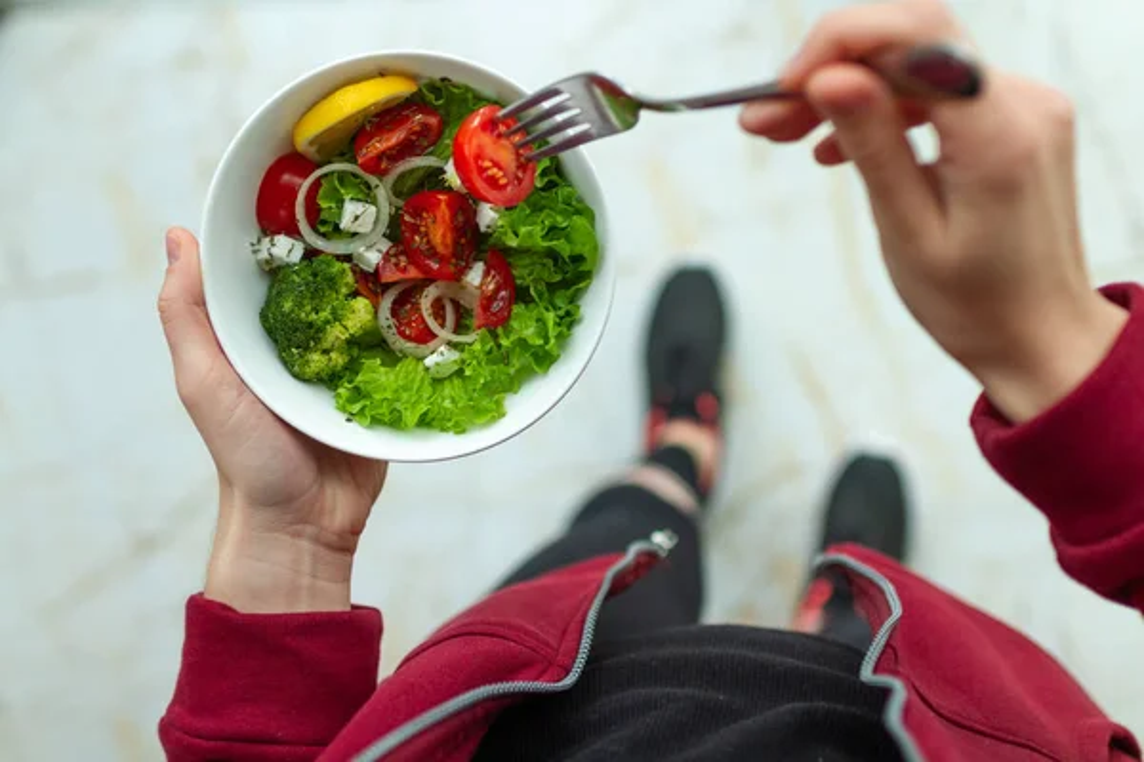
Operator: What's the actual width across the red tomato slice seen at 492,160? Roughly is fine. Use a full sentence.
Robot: Side to side, the width of the red tomato slice seen at 492,160 is about 27 mm.
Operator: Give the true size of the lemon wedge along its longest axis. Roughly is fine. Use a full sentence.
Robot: The physical length of the lemon wedge comes to roughly 53 mm.
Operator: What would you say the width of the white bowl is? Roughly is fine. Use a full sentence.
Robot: Side to side, the width of the white bowl is about 164 mm.
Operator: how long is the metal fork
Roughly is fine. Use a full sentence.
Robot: The real-world length of the metal fork comes to approximately 178 mm.
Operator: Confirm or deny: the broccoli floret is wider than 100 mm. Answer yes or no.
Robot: no
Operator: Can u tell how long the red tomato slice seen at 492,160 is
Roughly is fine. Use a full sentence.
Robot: The real-world length of the red tomato slice seen at 492,160 comes to approximately 41 mm.
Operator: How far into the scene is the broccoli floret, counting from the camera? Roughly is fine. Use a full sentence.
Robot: The range from the camera to the broccoli floret is 600 mm.
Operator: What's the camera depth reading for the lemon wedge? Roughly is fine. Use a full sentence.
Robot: The lemon wedge appears at a camera distance of 576 mm.
